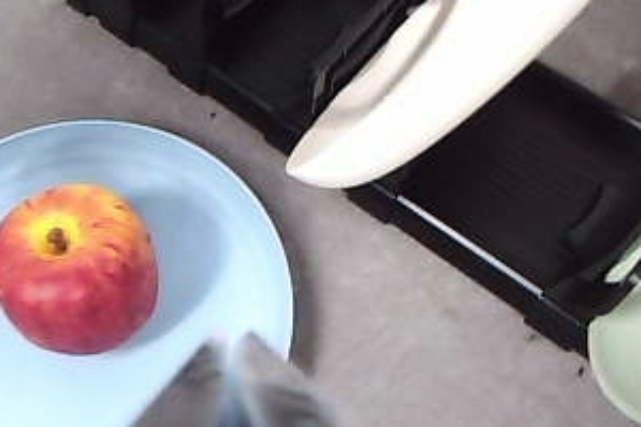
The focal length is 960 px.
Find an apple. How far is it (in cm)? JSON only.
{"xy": [71, 255], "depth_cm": 38.9}
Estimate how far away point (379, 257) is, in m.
0.461
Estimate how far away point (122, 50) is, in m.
0.524
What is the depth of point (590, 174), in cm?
46.8
